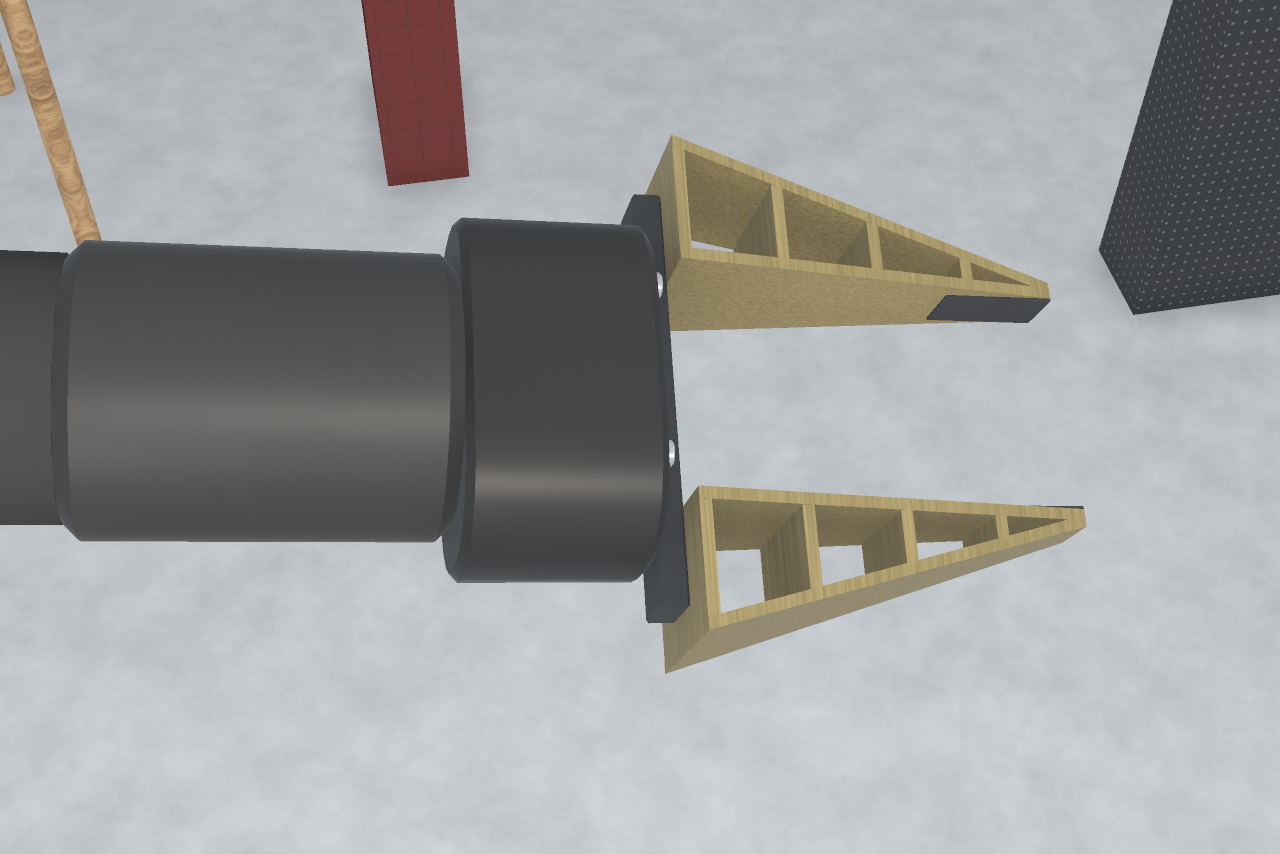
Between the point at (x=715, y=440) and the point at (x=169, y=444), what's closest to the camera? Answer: the point at (x=169, y=444)
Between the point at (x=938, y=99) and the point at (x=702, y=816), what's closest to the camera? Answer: the point at (x=702, y=816)
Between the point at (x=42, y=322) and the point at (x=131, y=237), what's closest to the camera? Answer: the point at (x=42, y=322)
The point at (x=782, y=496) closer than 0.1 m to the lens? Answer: no
